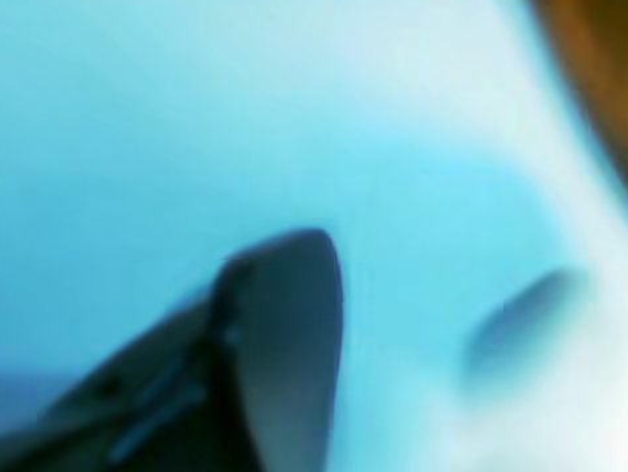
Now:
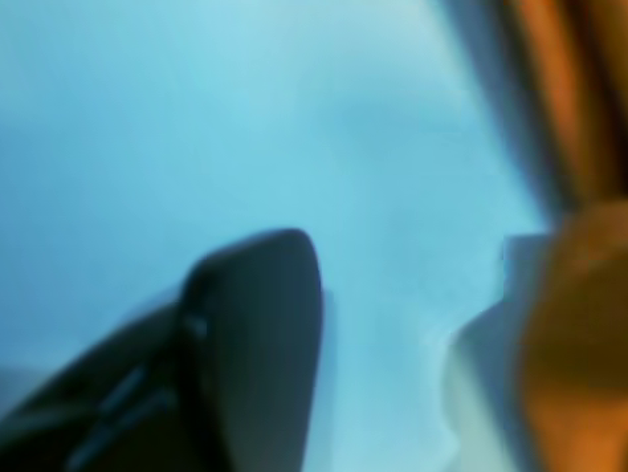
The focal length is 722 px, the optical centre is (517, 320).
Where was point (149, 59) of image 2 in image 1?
out of view
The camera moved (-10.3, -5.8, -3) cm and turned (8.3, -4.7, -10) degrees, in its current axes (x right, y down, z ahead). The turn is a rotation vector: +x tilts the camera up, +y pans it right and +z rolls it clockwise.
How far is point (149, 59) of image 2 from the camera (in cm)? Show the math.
Match in image 1: out of view, so can't triangulate
Depth ~ 12.5 cm
